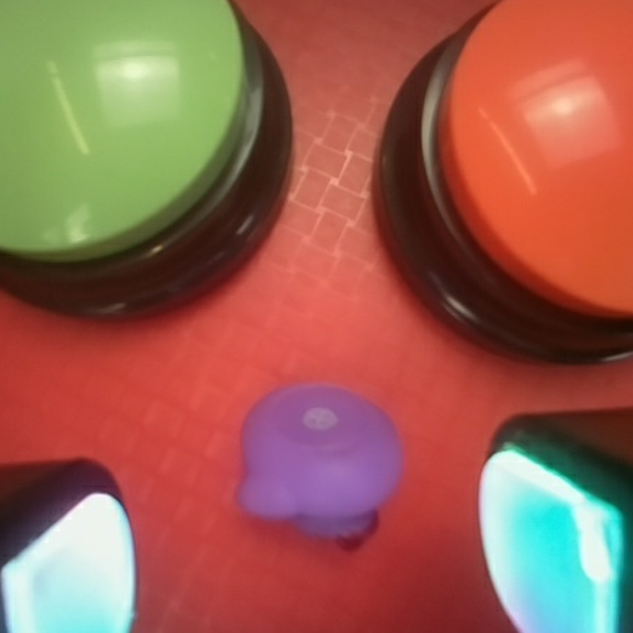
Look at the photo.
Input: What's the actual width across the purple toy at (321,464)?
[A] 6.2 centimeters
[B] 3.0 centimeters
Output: B
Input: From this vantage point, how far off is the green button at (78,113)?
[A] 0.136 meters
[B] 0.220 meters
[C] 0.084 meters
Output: C
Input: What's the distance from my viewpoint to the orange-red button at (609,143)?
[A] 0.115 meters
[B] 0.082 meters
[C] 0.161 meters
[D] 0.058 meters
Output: B
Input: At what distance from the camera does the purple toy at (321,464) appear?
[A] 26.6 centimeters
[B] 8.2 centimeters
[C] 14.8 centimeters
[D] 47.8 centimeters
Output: B
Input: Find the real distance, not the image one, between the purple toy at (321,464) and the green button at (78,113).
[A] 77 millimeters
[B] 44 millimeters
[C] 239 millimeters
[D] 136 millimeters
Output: A
